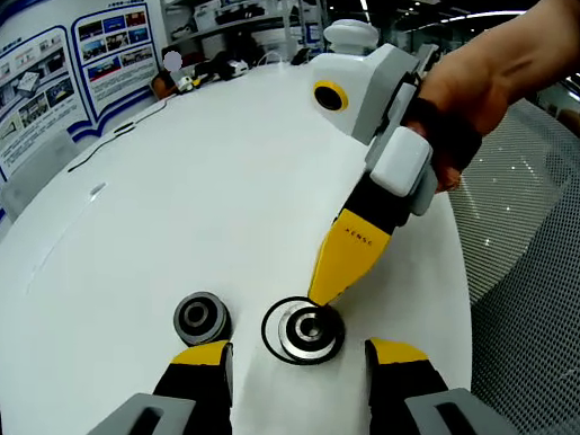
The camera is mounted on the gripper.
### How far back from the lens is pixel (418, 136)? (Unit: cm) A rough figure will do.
10 cm, roughly.

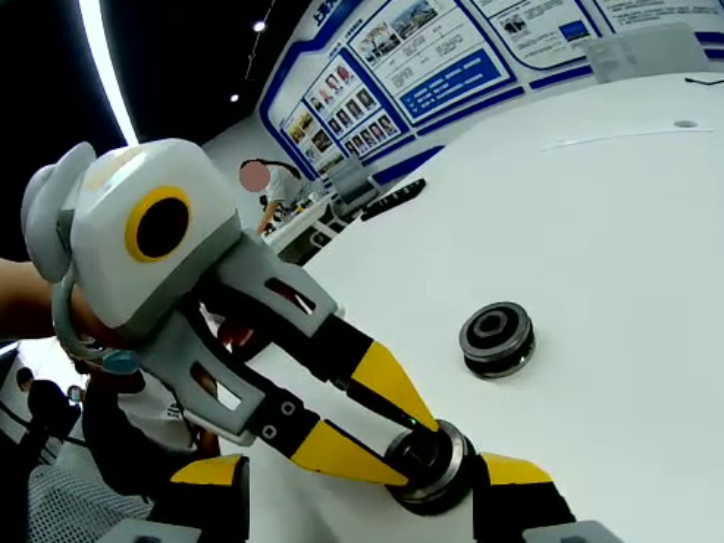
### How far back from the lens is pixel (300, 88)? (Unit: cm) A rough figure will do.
314 cm, roughly.

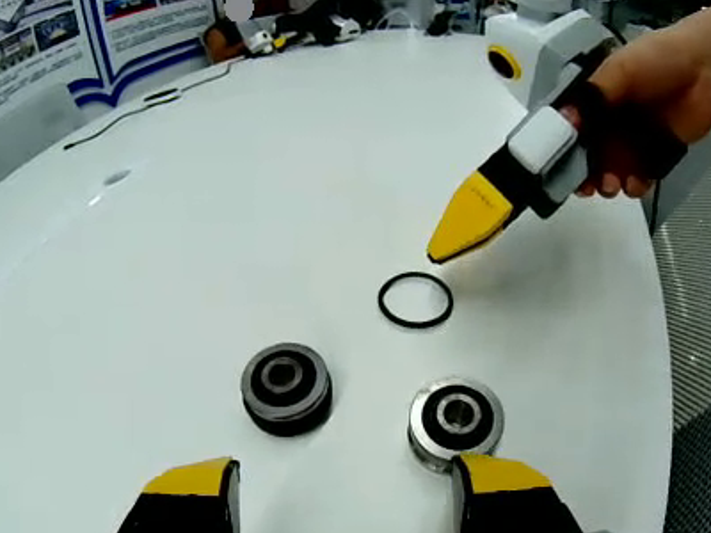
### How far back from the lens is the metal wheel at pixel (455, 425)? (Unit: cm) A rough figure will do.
14 cm, roughly.

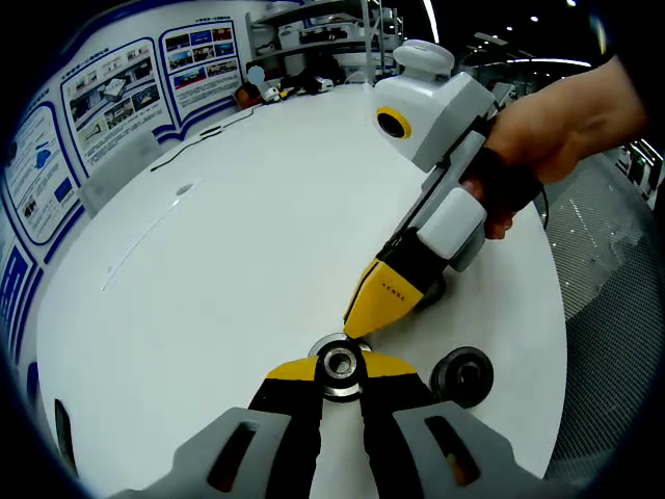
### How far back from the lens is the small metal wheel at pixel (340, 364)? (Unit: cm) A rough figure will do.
12 cm, roughly.

